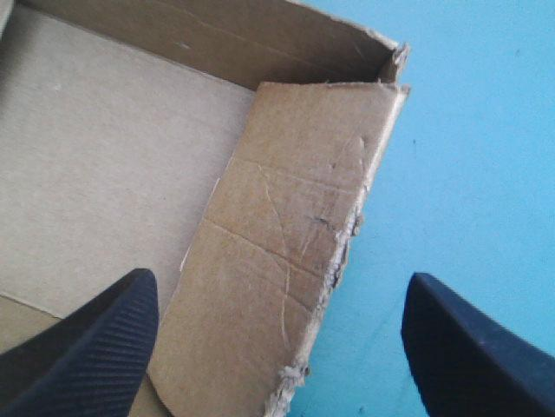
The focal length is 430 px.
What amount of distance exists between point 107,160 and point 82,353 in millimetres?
222

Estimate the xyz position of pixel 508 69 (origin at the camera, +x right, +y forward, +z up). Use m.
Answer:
(0.153, 0.286, 0.079)

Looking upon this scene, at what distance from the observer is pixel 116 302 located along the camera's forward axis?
0.10 m

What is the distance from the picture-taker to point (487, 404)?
0.08m

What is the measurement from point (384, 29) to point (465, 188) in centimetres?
11.9

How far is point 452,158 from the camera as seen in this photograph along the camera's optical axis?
0.28m

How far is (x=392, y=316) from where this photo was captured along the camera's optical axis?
0.28 metres

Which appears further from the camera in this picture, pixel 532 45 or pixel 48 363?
pixel 532 45

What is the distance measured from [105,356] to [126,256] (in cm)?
19.8

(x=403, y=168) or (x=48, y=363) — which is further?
(x=403, y=168)

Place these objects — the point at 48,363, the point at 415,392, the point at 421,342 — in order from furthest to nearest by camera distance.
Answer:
the point at 415,392, the point at 421,342, the point at 48,363

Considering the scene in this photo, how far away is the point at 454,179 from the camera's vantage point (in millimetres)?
283

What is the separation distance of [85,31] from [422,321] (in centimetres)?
28.1

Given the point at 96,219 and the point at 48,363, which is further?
the point at 96,219

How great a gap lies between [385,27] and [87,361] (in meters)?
0.27

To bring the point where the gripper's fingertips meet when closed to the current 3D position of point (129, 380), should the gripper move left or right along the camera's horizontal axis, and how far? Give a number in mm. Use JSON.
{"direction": "left", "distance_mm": 36}

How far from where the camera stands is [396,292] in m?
0.28

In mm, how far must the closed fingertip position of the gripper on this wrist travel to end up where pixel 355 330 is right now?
173

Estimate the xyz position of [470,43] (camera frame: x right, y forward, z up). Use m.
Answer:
(0.129, 0.287, 0.096)

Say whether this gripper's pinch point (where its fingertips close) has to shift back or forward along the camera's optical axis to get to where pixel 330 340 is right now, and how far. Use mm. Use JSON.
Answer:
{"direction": "forward", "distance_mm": 154}

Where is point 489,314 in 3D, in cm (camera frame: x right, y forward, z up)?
(13.7, 27.7, -8.1)

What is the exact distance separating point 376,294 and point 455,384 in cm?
19.2

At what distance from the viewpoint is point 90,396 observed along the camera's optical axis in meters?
0.08

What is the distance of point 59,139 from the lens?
0.928 ft

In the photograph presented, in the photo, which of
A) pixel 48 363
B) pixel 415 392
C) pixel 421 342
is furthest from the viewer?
pixel 415 392

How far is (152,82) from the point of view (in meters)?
0.29

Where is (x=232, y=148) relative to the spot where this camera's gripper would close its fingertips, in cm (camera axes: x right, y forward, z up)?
(-3.0, 16.0, 5.8)
